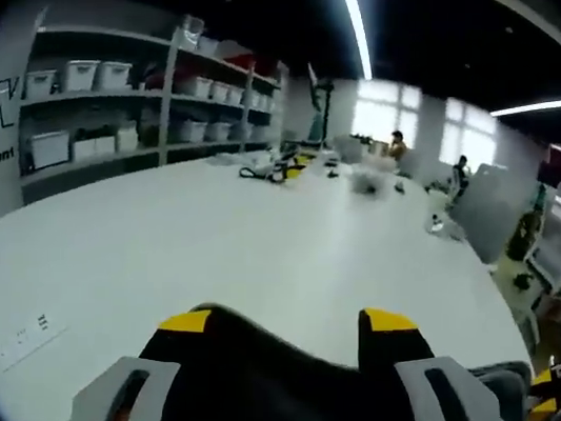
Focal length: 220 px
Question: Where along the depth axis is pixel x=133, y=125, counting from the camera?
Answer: 5.9 ft

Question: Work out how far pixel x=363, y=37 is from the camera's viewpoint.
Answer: 7.7 ft

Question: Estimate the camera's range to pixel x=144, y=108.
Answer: 6.8 ft

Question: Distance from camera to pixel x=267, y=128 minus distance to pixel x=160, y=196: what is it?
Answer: 12.7 ft

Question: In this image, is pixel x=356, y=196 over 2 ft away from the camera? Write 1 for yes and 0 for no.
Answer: 1

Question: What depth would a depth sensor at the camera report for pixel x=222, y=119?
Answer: 11.5 ft

